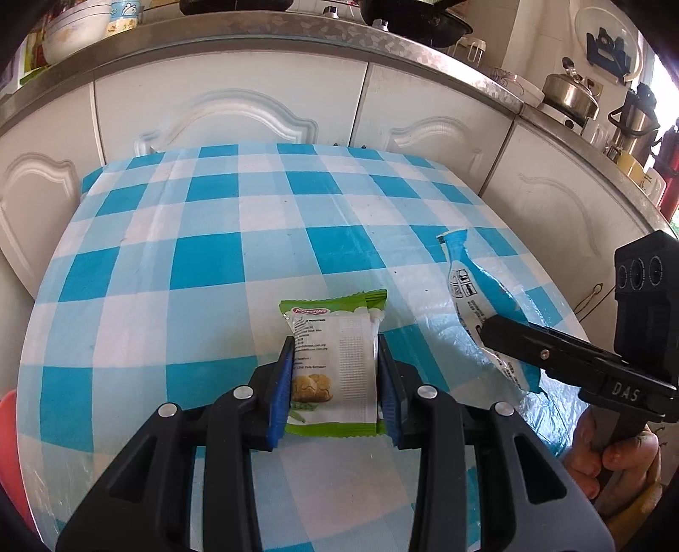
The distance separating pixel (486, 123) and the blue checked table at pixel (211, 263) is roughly 59.6 centimeters.
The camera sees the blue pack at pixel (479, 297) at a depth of 12.0 centimeters.
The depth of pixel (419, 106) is 37.5 centimeters.
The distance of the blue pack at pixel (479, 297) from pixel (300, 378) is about 9.6 centimeters.
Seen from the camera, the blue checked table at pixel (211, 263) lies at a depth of 17.9 centimeters.
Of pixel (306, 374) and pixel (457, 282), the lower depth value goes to pixel (306, 374).
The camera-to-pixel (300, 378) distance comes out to 10.2 centimeters.
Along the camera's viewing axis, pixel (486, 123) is 43.1 centimeters out.
